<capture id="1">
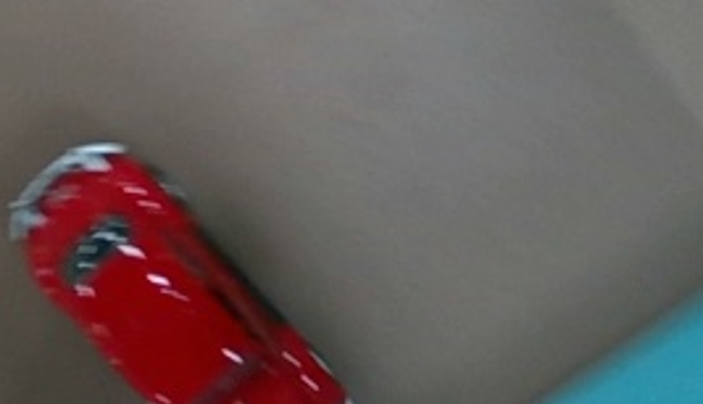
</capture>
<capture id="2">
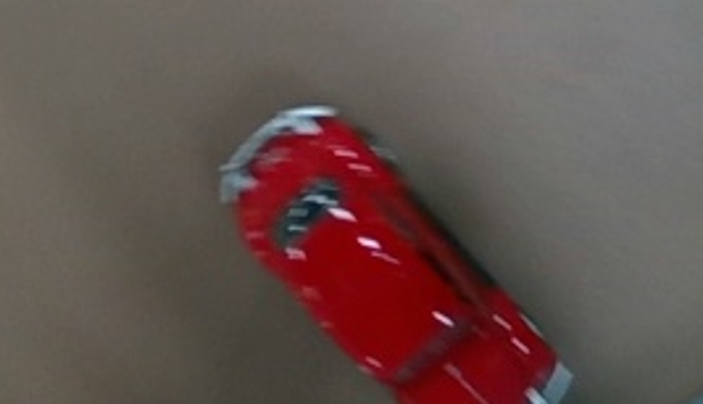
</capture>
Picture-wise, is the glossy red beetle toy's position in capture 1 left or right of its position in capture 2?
Left
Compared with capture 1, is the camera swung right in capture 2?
No
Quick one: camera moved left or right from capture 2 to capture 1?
Right
